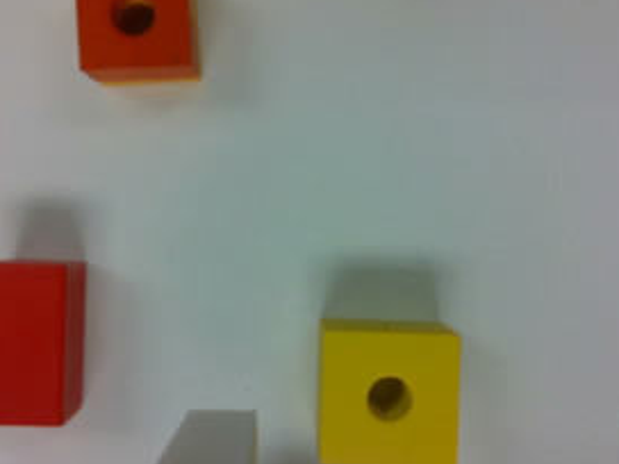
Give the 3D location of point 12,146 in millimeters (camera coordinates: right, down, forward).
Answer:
(-114, -33, 267)

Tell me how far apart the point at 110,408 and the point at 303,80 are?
14.7 cm

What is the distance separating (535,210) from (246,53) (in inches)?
5.01

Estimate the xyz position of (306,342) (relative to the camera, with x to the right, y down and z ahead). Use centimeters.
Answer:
(-0.1, 4.3, 26.9)

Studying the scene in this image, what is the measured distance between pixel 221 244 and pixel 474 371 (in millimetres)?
109

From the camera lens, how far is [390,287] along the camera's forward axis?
27.1 cm

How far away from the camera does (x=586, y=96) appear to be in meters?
0.275

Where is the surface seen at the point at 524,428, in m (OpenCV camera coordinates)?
(0.083, 0.076, 0.272)

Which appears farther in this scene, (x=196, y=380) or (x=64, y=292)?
(x=196, y=380)

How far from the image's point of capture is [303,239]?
270 mm

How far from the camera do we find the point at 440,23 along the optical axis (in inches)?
10.86

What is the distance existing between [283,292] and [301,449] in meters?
0.061

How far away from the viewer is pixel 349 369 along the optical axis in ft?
0.775

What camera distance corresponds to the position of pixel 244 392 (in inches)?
10.57

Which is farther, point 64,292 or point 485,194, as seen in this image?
point 485,194

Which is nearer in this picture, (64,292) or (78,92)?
(64,292)

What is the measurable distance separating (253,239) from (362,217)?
0.043 m

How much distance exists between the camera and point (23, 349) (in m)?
0.237

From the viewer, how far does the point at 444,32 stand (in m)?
0.276

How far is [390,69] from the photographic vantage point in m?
0.274

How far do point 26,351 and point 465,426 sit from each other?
164 mm
